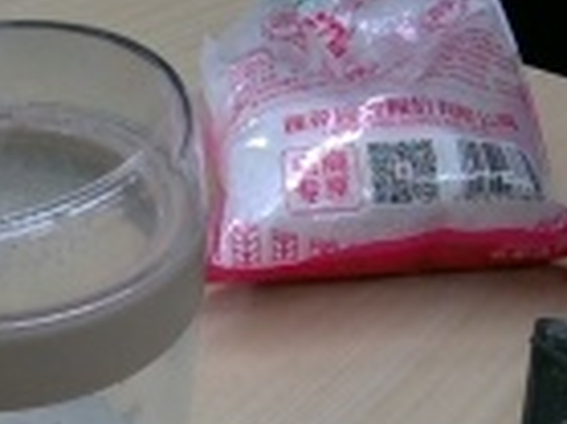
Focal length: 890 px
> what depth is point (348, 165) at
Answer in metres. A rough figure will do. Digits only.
0.29
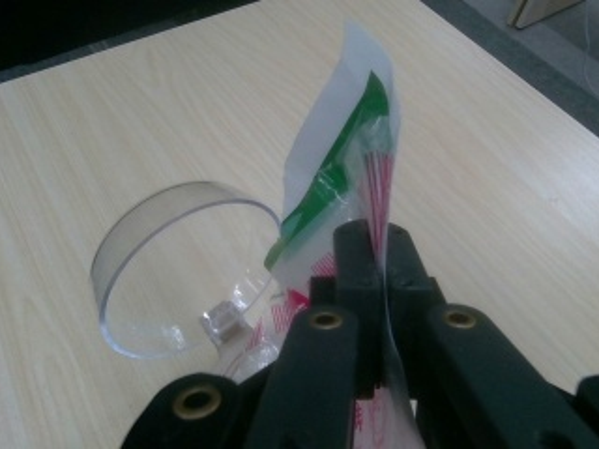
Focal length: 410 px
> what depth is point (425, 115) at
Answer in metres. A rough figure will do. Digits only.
0.42
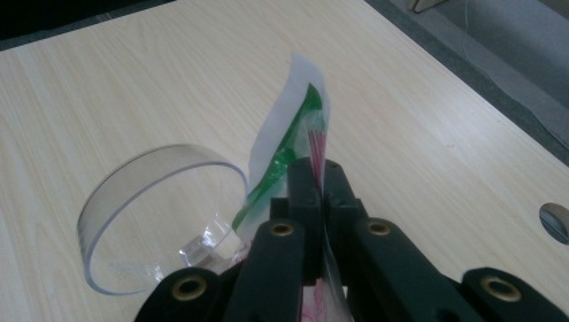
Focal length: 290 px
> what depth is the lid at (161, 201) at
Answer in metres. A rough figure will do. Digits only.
0.29
